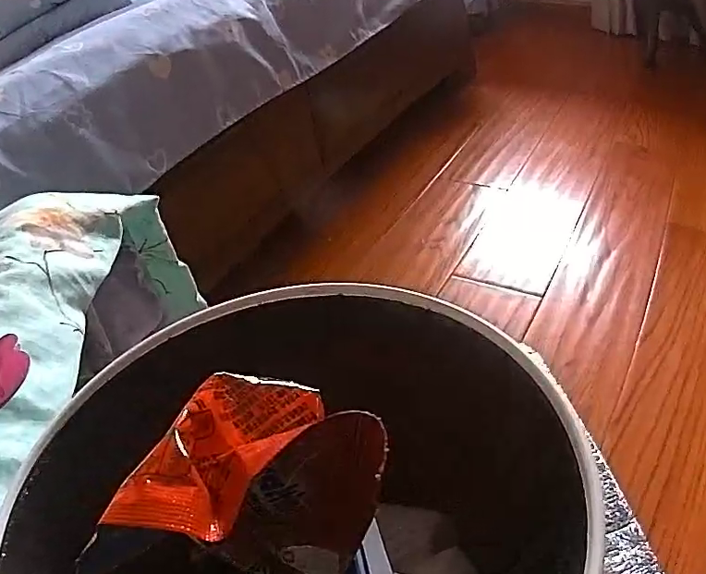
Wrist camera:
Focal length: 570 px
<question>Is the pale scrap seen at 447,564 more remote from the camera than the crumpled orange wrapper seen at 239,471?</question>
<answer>Yes</answer>
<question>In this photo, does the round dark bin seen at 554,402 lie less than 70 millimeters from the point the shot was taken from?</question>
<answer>No</answer>
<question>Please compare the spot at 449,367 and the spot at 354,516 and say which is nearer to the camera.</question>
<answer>The spot at 354,516</answer>
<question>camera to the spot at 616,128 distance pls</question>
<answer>Approximately 1274 millimeters</answer>
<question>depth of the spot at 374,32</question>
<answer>Approximately 1164 millimeters</answer>
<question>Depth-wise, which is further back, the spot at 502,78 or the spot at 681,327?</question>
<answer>The spot at 502,78</answer>
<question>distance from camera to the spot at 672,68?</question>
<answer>Approximately 1553 millimeters</answer>
